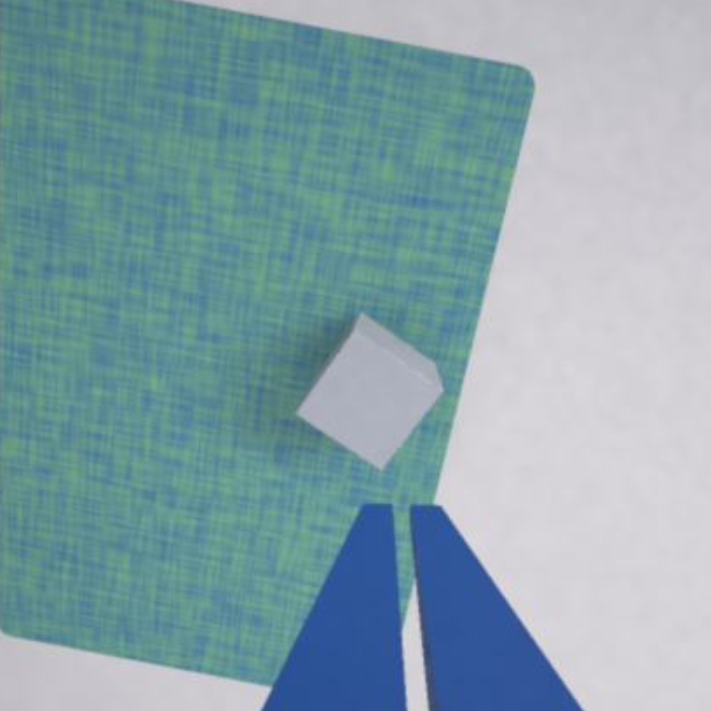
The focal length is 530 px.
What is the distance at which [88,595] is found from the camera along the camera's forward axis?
1.243 ft

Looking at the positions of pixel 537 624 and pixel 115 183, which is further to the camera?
pixel 537 624

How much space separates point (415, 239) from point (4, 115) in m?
0.241

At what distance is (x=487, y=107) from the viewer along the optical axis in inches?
11.25

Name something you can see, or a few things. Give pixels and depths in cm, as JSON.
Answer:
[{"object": "cube", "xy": [372, 392], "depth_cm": 27.1}]

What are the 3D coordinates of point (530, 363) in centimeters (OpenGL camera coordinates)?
(10.6, -0.5, -31.9)

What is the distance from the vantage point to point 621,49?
0.908 feet

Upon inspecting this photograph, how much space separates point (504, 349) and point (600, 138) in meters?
0.125

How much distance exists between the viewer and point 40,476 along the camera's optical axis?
1.177 ft

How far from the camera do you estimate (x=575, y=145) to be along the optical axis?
0.948 ft

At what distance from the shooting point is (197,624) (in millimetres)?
379

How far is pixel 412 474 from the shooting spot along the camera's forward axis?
33.9 centimetres

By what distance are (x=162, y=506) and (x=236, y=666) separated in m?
0.135

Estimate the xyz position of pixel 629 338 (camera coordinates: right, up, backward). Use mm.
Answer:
(163, 10, -311)

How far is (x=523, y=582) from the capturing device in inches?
13.98

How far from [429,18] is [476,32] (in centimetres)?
2.6
